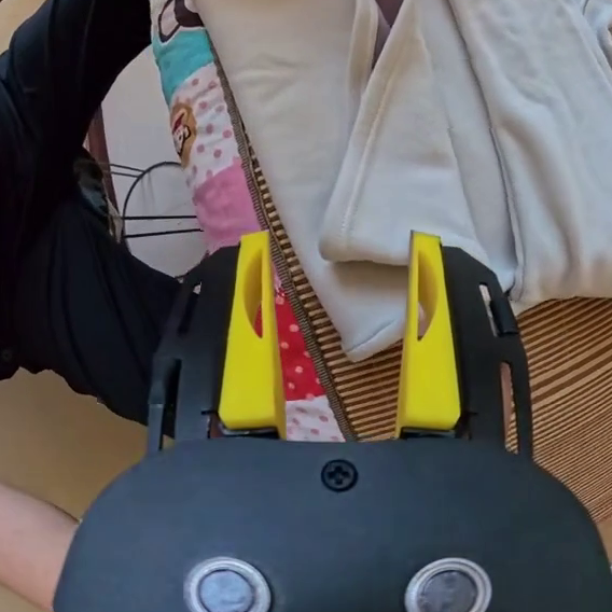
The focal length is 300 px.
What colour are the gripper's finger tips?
Bright yellow
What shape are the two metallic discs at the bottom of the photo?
Round
How much distance separates the camera from the spot at pixel (321,393) in centimetres? Tell me briefly.
Somewhere near 28.5cm.
What distance separates the spot at pixel (135,88) from the camera in centimetres? Tell me briefly.
Roughly 82.4cm from the viewpoint.
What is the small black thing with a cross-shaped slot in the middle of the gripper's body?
It is a cross-head screw.
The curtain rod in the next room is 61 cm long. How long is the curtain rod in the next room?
The curtain rod in the next room is 61 cm long.
How much more distant than the spot at pixel (176,17) is the spot at pixel (158,152) in centimetres? Tell me briefly.
Just about 65.8cm.
